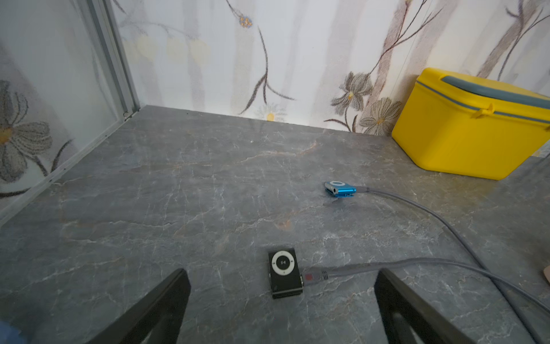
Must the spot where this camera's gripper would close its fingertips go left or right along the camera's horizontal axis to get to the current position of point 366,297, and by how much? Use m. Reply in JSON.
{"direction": "right", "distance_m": 0.086}

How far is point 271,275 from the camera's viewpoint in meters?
0.182

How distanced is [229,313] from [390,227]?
8.79 inches

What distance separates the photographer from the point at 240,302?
171 millimetres

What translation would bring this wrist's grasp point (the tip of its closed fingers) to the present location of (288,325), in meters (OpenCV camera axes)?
(0.007, 0.074, 0.068)

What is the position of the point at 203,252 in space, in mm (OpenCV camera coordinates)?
(-78, 80, 199)

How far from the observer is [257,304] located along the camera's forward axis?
0.565 ft

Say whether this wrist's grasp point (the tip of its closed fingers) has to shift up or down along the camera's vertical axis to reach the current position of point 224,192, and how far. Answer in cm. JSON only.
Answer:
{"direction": "up", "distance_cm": 2.1}

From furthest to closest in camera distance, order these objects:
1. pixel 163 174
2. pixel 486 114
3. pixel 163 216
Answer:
pixel 486 114
pixel 163 174
pixel 163 216

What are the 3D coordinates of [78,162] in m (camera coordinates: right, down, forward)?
(-0.276, -0.009, 0.263)

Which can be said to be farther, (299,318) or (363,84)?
(363,84)

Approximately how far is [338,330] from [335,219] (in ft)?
0.384

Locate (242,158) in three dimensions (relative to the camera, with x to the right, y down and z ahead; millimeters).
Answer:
(-63, -18, 327)

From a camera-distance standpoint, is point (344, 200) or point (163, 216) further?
point (344, 200)

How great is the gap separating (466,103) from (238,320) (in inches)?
16.94

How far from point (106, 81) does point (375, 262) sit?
21.65 inches

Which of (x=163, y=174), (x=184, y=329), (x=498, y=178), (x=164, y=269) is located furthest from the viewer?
(x=498, y=178)

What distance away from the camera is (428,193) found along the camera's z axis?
33.7cm

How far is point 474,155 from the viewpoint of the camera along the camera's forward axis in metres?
0.358

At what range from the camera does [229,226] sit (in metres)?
0.226

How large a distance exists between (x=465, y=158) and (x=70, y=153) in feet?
2.286

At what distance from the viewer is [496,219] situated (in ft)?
1.018

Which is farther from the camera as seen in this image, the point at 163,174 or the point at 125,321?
the point at 163,174

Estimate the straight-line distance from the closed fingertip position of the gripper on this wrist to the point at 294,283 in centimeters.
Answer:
9.7

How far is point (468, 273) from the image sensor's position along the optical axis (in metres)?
0.230

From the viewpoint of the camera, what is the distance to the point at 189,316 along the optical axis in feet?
0.518

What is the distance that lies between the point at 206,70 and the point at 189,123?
0.363 ft
